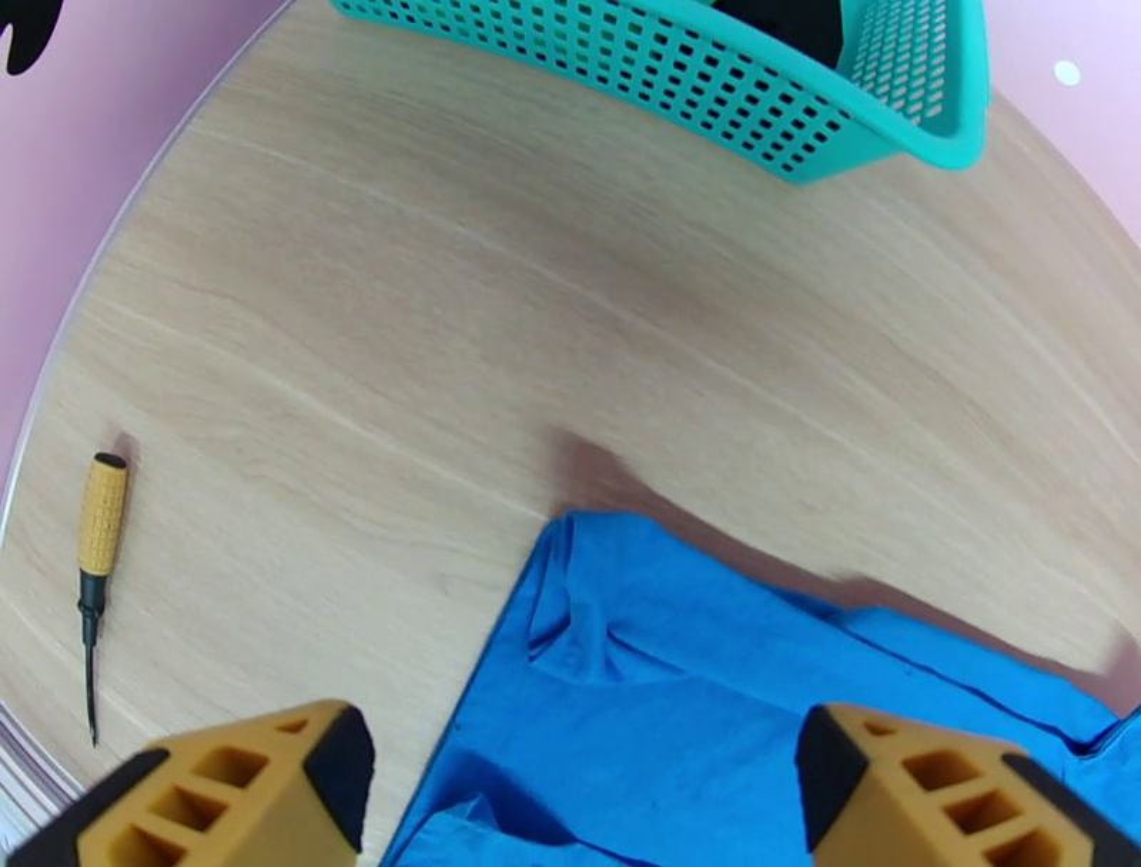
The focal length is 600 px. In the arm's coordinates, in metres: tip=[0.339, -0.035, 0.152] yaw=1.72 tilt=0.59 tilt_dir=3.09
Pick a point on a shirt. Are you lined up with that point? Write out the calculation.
Shirt: at (685, 715)
Spot straight below the gripper: (534, 605)
Gap right in the image ~ 0.064 m
Gap up in the image ~ -0.051 m
Image right, in the arm's axes = (cos(yaw), sin(yaw)) = (cos(1.72), sin(1.72)) = (-0.149, 0.989)
Image up, in the arm's axes = (-sin(yaw), cos(yaw)) = (-0.989, -0.149)
Move = gap right * image right + gap up * image up = 0.064 * (-0.149, 0.989) + (-0.051) * (-0.989, -0.149) = (0.041, 0.071) m
Goal = tip + move = (0.339, -0.035) + (0.041, 0.071) = (0.380, 0.036) m
Distance to move = sqrt(0.041**2 + 0.071**2) = 0.082 m
Lined up (within 0.02 m)? 0.082 >= 0.02, so no
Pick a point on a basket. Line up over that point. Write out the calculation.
Basket: at (713, 73)
Spot straight below the gripper: (534, 605)
Gap right in the image ~ 0.062 m
Gap up in the image ~ 0.203 m
Image right, in the arm's axes = (cos(yaw), sin(yaw)) = (cos(1.72), sin(1.72)) = (-0.149, 0.989)
Image up, in the arm's axes = (-sin(yaw), cos(yaw)) = (-0.989, -0.149)
Move = gap right * image right + gap up * image up = 0.062 * (-0.149, 0.989) + 0.203 * (-0.989, -0.149) = (-0.210, 0.031) m
Goal = tip + move = (0.339, -0.035) + (-0.210, 0.031) = (0.129, -0.004) m
Distance to move = sqrt((-0.210)**2 + 0.031**2) = 0.212 m
Lined up already (within 0.02 m)? 0.212 >= 0.02, so no
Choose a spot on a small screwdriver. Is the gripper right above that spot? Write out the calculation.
Small screwdriver: at (97, 572)
Spot straight below the gripper: (534, 605)
Gap right in the image ~ -0.205 m
Gap up in the image ~ 0.001 m
Image right, in the arm's axes = (cos(yaw), sin(yaw)) = (cos(1.72), sin(1.72)) = (-0.149, 0.989)
Image up, in the arm's axes = (-sin(yaw), cos(yaw)) = (-0.989, -0.149)
Move = gap right * image right + gap up * image up = -0.205 * (-0.149, 0.989) + 0.001 * (-0.989, -0.149) = (0.030, -0.203) m
Goal = tip + move = (0.339, -0.035) + (0.030, -0.203) = (0.369, -0.238) m
Distance to move = sqrt(0.030**2 + (-0.203)**2) = 0.205 m
Lined up (within 0.02 m)? 0.205 >= 0.02, so no
